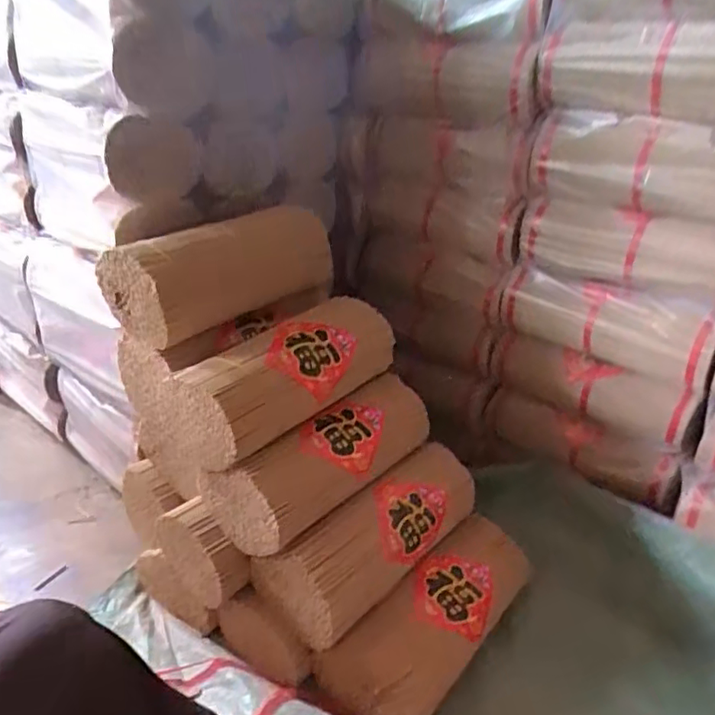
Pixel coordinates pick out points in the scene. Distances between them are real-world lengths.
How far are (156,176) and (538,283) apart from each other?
0.600m

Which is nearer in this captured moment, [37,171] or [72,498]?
[37,171]

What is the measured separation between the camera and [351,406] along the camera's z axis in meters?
0.847

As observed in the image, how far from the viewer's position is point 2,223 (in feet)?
3.579

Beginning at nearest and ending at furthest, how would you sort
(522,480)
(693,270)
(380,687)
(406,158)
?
(380,687)
(693,270)
(522,480)
(406,158)

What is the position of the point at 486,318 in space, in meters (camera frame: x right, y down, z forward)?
(0.229, -0.069, 1.070)

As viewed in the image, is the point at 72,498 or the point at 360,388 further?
the point at 72,498

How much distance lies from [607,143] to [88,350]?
83.5 centimetres

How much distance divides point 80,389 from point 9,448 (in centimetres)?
35.0

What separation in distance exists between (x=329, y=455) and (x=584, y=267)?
0.471 m

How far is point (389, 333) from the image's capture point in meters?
0.934

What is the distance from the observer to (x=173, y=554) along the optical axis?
2.709 feet

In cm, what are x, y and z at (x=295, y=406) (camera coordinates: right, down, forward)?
(-7.9, 6.3, 76.3)

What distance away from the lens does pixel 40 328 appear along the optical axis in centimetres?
106.4

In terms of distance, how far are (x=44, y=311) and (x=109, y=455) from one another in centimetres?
27.9

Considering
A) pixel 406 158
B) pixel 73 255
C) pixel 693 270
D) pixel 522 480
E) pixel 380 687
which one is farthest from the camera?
pixel 406 158

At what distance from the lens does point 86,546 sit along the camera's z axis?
3.373ft

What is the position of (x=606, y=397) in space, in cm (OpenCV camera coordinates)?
(38.8, 6.3, 93.9)

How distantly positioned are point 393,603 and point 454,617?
94 mm

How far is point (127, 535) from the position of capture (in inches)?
39.97

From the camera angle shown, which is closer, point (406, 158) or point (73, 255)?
point (73, 255)

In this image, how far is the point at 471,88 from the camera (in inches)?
44.28

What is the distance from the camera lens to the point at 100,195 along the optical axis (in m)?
0.834
